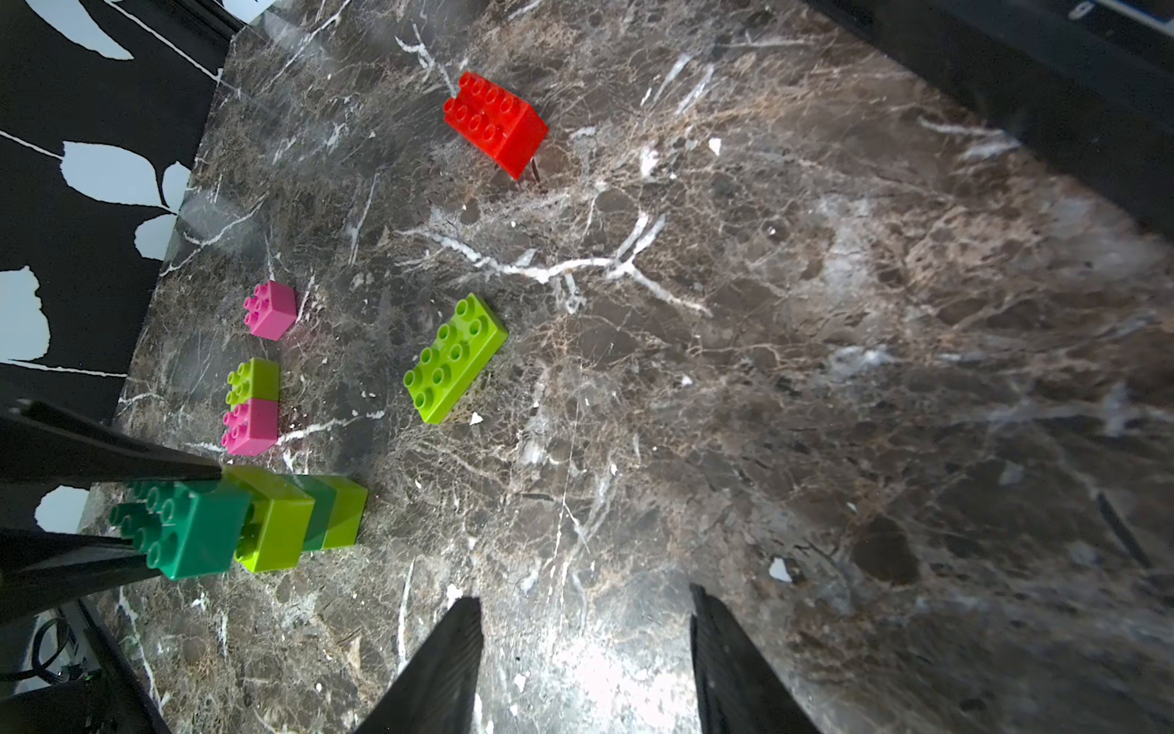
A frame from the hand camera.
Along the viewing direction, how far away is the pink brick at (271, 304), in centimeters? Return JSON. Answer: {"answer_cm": 32.4}
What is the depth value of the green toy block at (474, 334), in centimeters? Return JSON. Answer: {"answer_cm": 21.0}
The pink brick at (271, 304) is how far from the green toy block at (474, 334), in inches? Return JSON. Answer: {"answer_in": 8.8}
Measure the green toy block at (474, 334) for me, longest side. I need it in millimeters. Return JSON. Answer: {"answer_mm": 64}
